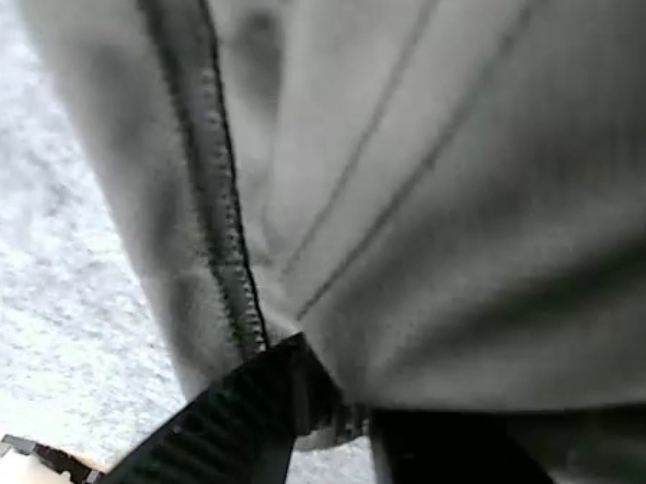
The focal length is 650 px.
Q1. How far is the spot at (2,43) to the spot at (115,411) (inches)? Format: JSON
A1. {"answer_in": 4.8}

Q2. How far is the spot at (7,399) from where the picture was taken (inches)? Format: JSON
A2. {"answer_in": 7.9}

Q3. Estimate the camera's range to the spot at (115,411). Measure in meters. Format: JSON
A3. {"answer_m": 0.186}

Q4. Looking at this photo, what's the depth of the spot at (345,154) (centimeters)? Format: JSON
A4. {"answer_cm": 8.6}

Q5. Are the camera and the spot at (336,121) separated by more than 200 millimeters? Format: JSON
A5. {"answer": false}

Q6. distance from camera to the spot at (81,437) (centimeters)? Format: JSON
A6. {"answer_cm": 20.8}

